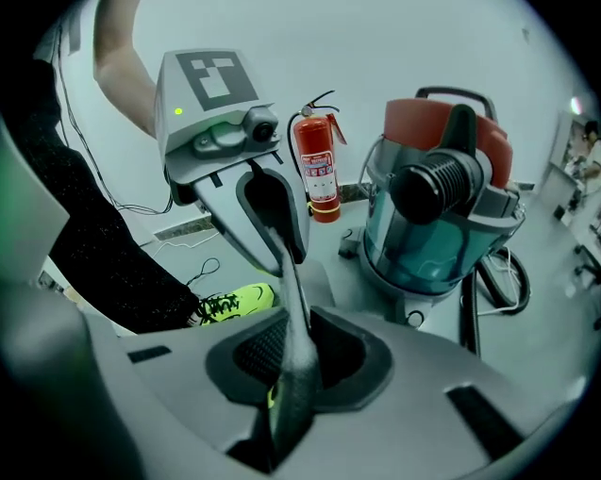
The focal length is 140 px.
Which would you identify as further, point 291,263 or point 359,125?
point 359,125

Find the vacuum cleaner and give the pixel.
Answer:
(443,214)

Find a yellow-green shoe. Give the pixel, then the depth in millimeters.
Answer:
(229,302), 362 millimeters

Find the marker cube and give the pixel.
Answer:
(208, 83)

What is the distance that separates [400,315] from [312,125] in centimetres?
57.2

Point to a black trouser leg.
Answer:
(102,252)

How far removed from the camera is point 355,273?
1.436ft

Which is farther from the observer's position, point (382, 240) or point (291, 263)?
point (382, 240)

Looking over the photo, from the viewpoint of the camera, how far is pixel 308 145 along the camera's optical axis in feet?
1.366

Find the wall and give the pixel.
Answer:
(395, 44)

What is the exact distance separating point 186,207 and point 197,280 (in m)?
0.494

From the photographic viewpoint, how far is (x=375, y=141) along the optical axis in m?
0.185

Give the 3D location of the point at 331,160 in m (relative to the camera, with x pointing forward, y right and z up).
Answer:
(0.448, 0.108, 0.275)

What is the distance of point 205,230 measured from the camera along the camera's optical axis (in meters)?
0.830

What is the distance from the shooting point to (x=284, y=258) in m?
0.119

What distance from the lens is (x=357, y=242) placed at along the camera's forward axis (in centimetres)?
40.3

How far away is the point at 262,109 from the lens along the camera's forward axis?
8.7 centimetres

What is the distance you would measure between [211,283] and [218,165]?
59.5 centimetres

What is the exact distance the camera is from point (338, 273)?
1.489ft

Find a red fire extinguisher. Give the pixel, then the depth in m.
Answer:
[317,173], 0.472 m

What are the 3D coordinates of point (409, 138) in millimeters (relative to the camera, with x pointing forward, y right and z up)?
(129, 139, 129)

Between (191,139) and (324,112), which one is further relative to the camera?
(324,112)

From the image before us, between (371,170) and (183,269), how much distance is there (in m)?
0.907
